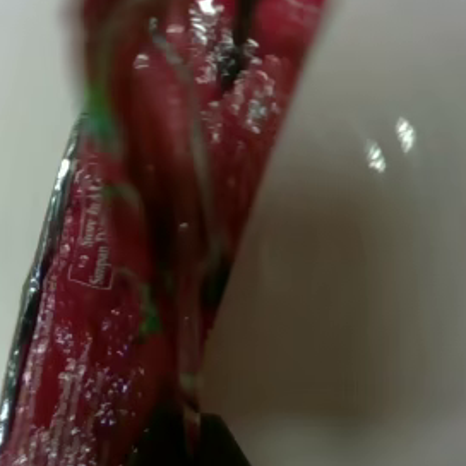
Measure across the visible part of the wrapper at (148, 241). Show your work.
True size ≈ 4.0 cm
Endpoints: (48, 212), (231, 266)
Size in the image = √((231 - 48)² + (266 - 212)²) = 191 px
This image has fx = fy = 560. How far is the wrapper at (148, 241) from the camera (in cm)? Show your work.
Distance = focal length × true size / size in the image = 560 × 4.0 / 191 = 11.7 cm
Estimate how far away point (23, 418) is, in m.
0.116
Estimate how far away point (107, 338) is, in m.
0.112
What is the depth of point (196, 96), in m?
0.112
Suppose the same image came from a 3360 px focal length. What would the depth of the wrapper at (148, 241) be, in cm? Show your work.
Distance = focal length × true size / size in the image = 3360 × 4.0 / 191 = 70.4 cm
